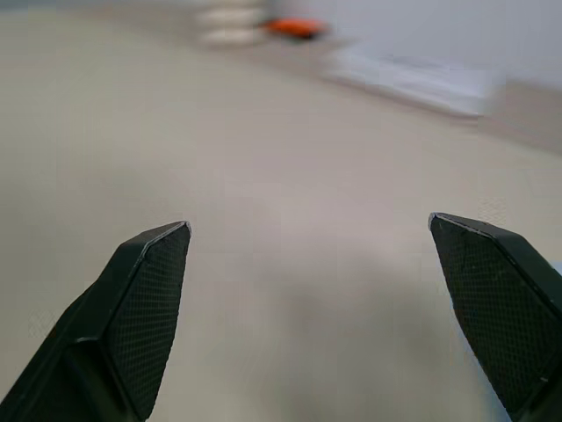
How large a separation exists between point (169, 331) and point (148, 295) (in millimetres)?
14

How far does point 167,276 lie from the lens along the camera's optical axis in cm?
8.2

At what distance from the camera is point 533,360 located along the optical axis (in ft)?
0.202

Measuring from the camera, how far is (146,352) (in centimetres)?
6.8

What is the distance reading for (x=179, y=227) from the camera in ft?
0.310

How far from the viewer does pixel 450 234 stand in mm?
91

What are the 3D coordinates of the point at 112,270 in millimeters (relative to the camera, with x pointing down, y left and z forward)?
(12, 32, 68)

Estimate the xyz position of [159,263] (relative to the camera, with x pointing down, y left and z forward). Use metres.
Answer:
(0.012, 0.026, 0.078)

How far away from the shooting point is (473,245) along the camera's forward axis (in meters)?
0.080

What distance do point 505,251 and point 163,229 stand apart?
79 millimetres

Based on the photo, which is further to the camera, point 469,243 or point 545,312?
point 469,243

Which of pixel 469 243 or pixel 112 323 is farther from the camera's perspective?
pixel 469 243

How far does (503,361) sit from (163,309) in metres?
0.072

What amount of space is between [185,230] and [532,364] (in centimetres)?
8.4

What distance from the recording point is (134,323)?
0.065 m

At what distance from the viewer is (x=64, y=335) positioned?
5.7cm

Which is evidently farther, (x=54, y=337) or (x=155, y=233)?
(x=155, y=233)

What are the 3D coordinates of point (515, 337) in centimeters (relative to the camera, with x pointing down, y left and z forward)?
(2.4, -4.6, 6.6)

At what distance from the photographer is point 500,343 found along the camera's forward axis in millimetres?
70
